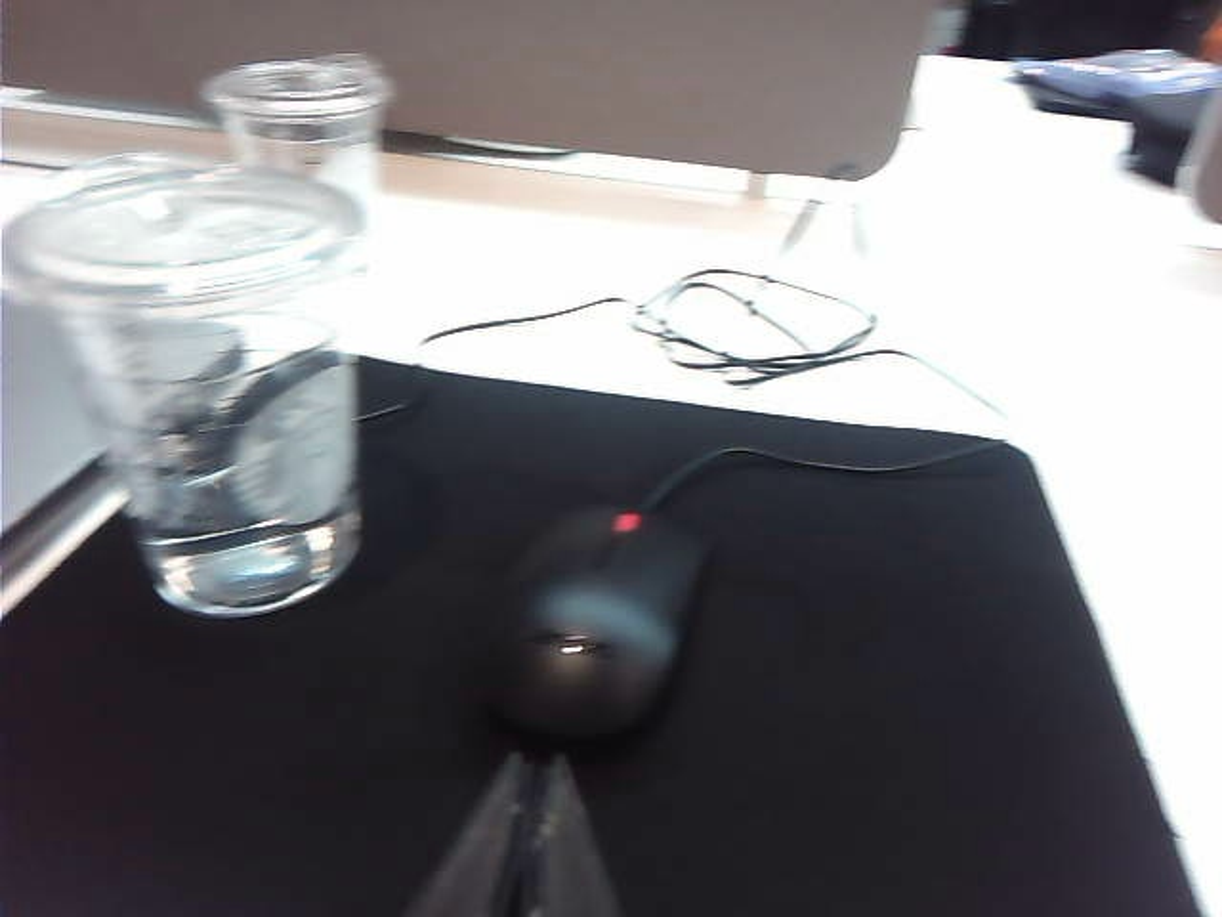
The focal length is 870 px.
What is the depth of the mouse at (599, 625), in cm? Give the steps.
True span: about 5.4 cm
Edges: (508, 599), (679, 648)
Span in pixels = sqrt((679 - 508)^2 + (648 - 599)^2) = 178 px
Distance = focal length * true span / span in pixels = 870 * 5.4 / 178 = 26.4 cm
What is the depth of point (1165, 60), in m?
1.031
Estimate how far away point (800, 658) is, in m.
0.285
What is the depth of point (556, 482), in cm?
35.6
